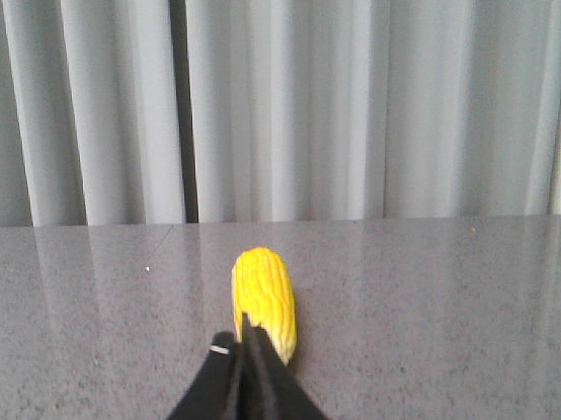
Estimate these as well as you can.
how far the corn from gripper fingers 265 mm.
